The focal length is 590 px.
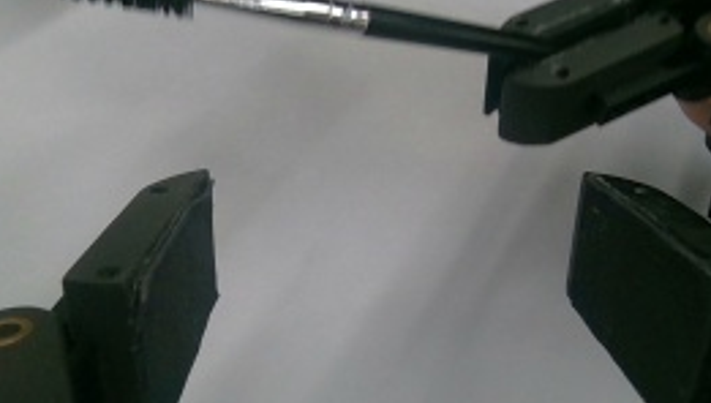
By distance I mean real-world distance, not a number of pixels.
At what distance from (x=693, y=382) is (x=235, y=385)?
130 mm

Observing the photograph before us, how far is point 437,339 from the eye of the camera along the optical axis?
0.681ft

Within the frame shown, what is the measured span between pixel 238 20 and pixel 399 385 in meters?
0.152

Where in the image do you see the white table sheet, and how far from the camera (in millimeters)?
(371, 289), 206 millimeters

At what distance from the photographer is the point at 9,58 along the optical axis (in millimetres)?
189

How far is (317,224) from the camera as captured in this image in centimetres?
20.8

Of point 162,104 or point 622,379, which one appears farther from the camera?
point 622,379

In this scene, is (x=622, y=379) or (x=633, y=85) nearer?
(x=633, y=85)

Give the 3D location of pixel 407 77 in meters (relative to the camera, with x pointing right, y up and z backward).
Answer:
(0.022, 0.054, -0.259)

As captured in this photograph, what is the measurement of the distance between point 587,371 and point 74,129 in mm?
204

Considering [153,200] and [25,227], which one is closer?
[153,200]

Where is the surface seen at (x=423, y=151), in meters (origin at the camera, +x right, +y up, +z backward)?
(0.028, 0.021, -0.244)

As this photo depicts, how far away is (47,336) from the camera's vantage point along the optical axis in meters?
0.066

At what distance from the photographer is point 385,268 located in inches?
8.35

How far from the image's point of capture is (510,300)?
0.748 feet

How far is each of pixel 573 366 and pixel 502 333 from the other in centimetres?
3.2

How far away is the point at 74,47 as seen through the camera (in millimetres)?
201

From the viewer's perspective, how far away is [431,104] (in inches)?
10.13
